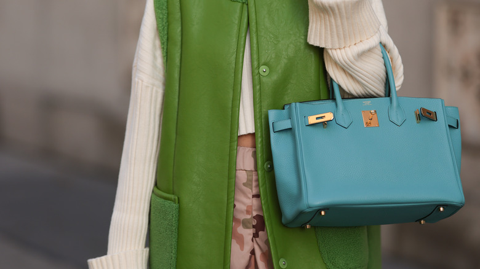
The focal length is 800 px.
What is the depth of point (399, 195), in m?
1.269
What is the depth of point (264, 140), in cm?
136.8
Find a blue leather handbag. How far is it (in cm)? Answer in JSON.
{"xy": [366, 159], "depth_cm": 128.5}
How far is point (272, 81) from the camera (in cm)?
137.7
